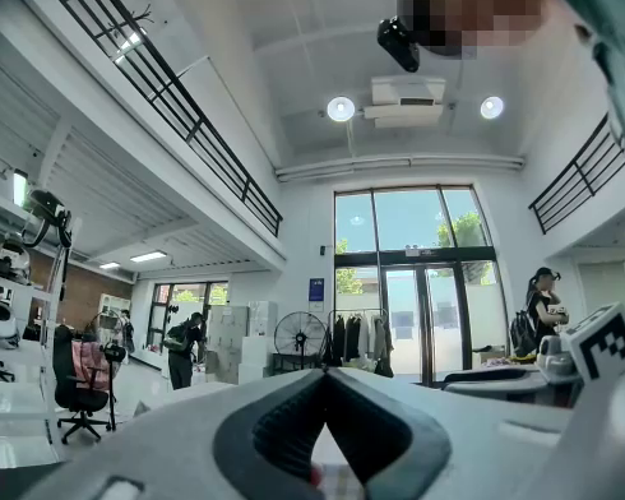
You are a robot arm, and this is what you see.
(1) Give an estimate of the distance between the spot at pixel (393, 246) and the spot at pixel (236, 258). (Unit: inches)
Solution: 134.8 inches.
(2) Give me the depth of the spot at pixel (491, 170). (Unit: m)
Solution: 3.642 metres.
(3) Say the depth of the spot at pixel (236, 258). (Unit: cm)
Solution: 416.5 centimetres.
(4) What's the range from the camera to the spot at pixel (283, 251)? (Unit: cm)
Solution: 396.2 centimetres.
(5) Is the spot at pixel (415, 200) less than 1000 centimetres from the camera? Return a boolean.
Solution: True
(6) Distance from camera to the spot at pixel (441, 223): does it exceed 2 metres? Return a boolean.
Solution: True
